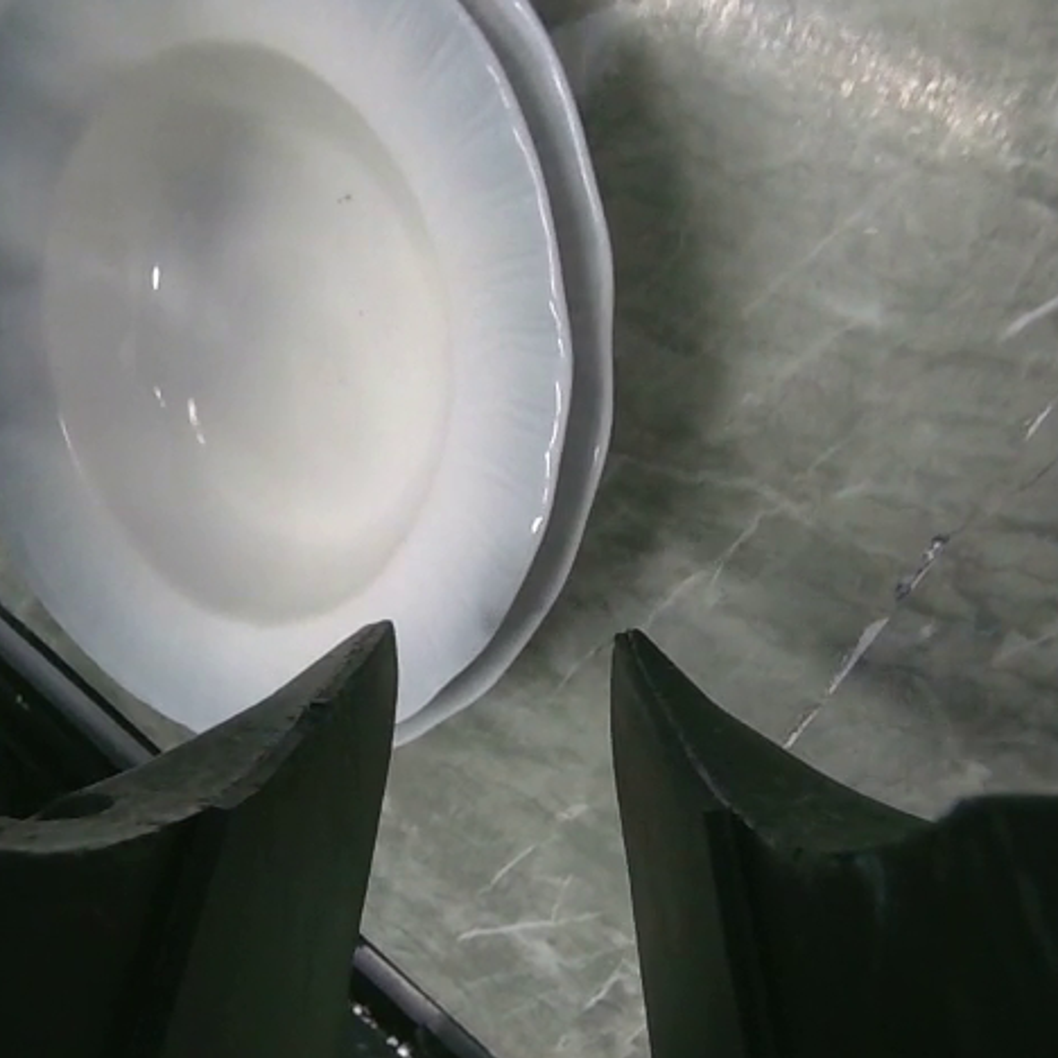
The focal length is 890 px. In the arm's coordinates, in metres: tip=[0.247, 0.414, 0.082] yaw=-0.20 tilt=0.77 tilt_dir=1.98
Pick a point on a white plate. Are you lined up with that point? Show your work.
White plate: at (109, 484)
Spot straight below the gripper: (652, 551)
Gap right in the picture: about -0.140 m
Gap up in the picture: about 0.008 m
Picture right, in the arm's axes = (cos(yaw), sin(yaw)) = (cos(-0.20), sin(-0.20)) = (0.980, -0.199)
Picture up, in the arm's axes = (-sin(yaw), cos(yaw)) = (0.199, 0.980)
Move = gap right * picture right + gap up * picture up = -0.140 * (0.980, -0.199) + 0.008 * (0.199, 0.980) = (-0.136, 0.036) m
Target = tip + move = (0.247, 0.414) + (-0.136, 0.036) = (0.111, 0.450) m
Length of the move = sqrt((-0.136)^2 + 0.036^2) = 0.141 m
Lined up (within 0.02 m)? 0.141 >= 0.02, so no
